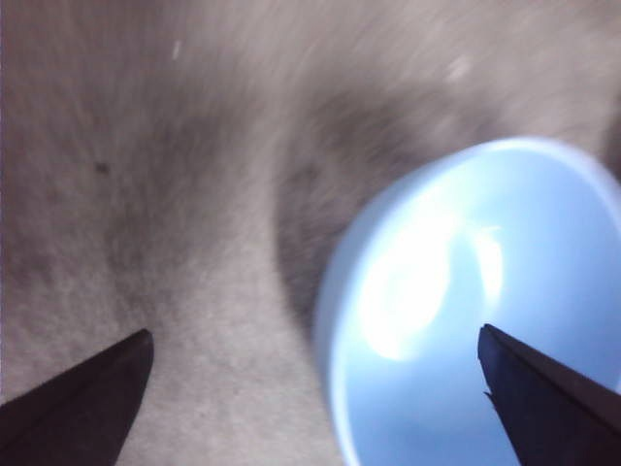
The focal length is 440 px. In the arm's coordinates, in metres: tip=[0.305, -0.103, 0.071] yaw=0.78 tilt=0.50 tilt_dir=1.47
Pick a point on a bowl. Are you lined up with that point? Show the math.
Bowl: at (475, 311)
Spot straight below the gripper: (266, 302)
Offset right in the image ≈ 0.096 m
Offset up in the image ≈ -0.011 m
Image right, in the arm's axes = (cos(yaw), sin(yaw)) = (cos(0.78), sin(0.78)) = (0.711, 0.703)
Image up, in the arm's axes = (-sin(yaw), cos(yaw)) = (-0.703, 0.711)
Move = offset right × image right + offset up × image up = 0.096 × (0.711, 0.703) + (-0.011) × (-0.703, 0.711) = (0.076, 0.060) m
Goal = tip + move = (0.305, -0.103) + (0.076, 0.060) = (0.381, -0.043) m
Length of the move = √(0.076² + 0.060²) = 0.097 m
Lined up (within 0.02 m)? 0.097 ≥ 0.02, so no
